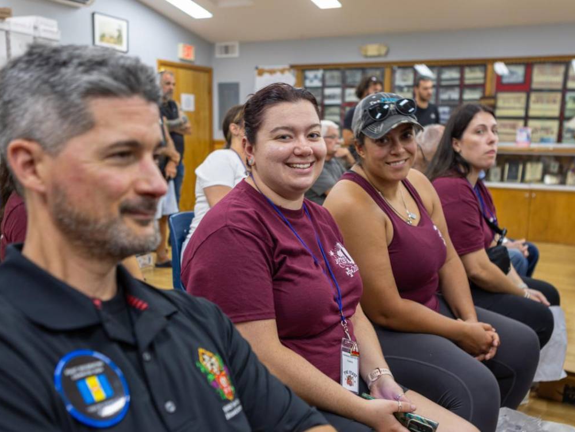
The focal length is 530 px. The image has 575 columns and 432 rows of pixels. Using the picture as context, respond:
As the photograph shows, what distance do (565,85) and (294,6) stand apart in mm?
3370

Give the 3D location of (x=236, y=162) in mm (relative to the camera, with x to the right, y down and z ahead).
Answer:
(-265, -279, 2816)

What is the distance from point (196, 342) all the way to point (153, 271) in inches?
157

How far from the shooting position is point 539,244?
5997 mm

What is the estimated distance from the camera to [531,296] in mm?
2421

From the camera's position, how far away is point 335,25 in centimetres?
694

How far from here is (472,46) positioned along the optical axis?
6.50 m

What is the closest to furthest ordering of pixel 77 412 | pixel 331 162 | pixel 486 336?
pixel 77 412 < pixel 486 336 < pixel 331 162

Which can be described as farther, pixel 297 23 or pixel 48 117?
pixel 297 23

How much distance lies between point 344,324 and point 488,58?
5905 mm

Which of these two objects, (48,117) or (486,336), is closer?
(48,117)

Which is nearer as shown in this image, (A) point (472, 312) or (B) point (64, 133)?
(B) point (64, 133)

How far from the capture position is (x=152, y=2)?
7.04m

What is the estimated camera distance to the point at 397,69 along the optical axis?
6.97m

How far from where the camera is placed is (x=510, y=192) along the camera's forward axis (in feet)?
20.4

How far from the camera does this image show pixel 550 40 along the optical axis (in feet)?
20.1

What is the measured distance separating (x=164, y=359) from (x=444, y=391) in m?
1.00

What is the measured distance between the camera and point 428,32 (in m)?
6.72

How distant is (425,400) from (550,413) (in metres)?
1.20

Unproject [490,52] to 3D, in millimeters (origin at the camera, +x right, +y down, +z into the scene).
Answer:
(2468, -1983, 6426)

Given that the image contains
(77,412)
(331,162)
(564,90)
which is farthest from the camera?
(564,90)

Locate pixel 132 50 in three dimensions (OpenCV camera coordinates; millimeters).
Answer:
(-1980, -2109, 6921)

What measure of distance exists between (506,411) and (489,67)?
5.54 metres
